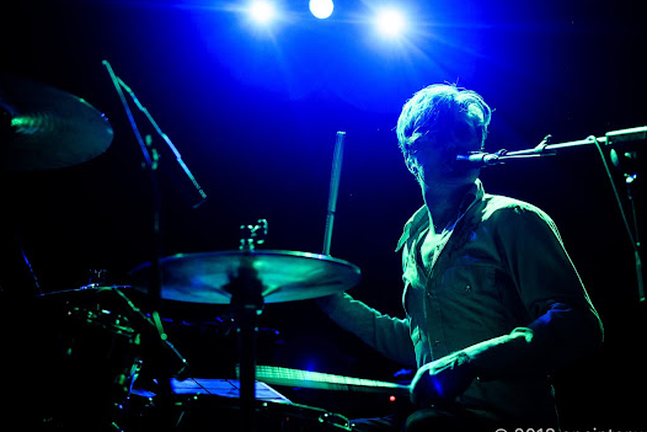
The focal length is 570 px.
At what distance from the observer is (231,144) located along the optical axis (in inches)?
212

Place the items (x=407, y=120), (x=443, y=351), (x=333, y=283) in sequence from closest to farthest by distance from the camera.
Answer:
(x=333, y=283)
(x=443, y=351)
(x=407, y=120)

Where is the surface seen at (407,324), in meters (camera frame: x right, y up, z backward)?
(0.42, -0.54, -2.87)

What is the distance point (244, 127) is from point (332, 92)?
89 cm

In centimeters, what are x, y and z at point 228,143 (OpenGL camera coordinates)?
(-89, 68, -538)

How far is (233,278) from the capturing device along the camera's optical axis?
1.88 m

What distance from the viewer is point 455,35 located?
4.84m

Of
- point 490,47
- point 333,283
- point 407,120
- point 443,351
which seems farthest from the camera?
point 490,47

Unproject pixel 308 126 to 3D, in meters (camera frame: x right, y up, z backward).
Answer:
(-0.15, 0.86, -5.47)

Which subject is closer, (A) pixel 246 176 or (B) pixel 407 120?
(B) pixel 407 120

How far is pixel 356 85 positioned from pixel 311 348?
244 centimetres

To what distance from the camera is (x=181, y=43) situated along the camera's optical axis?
4.91m

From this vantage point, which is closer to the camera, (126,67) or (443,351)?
(443,351)

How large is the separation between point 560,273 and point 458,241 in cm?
50

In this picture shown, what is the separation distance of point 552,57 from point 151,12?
327 cm

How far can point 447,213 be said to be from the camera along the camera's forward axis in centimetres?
270

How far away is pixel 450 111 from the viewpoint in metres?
2.69

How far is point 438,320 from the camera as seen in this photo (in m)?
2.37

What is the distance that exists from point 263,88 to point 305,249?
1550 millimetres

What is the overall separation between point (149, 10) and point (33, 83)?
3.00 m

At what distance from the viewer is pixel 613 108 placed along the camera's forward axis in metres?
4.22

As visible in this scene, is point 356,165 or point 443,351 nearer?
point 443,351

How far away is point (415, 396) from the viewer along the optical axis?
181cm
